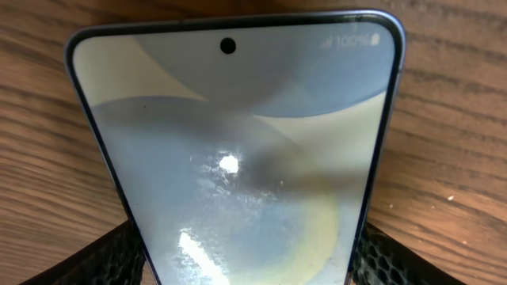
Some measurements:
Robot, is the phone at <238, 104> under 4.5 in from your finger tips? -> yes
